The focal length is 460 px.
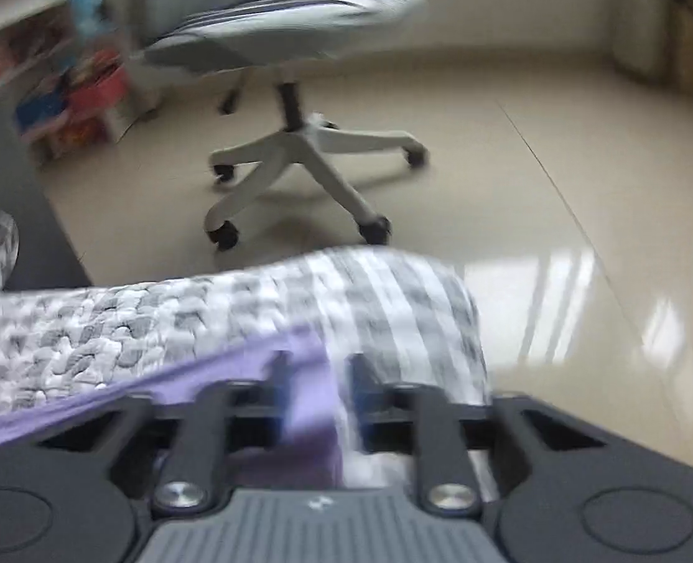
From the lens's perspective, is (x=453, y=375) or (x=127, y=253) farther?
(x=127, y=253)

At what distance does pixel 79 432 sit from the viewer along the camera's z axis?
0.225 ft

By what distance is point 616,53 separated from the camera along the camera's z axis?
1466mm

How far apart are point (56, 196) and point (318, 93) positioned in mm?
1018

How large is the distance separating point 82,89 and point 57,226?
1078mm

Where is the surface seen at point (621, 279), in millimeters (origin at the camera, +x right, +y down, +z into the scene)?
(511, 4, 750)

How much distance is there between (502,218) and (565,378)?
0.41 meters

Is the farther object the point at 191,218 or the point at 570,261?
the point at 191,218

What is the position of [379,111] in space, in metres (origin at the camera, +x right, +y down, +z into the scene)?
(0.109, -0.541, 1.412)

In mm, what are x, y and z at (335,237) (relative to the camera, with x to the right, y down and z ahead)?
(-22, -91, 952)

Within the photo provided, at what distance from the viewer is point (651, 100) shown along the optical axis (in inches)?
51.74

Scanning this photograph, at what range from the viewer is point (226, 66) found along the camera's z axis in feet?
2.24

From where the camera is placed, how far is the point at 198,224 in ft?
3.48

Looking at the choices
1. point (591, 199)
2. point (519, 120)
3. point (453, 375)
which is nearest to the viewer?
point (453, 375)

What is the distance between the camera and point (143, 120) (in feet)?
5.51

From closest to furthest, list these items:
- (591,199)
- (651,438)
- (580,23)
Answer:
(651,438) < (591,199) < (580,23)

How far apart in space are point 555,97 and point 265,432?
1.60 metres

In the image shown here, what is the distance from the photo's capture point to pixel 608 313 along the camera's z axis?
70.0 centimetres

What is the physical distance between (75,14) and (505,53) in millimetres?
1622

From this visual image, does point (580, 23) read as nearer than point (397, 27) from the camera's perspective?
No

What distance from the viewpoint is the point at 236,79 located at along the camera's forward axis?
5.667 feet

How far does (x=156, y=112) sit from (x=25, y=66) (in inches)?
24.14

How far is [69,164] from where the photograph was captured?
4.947ft
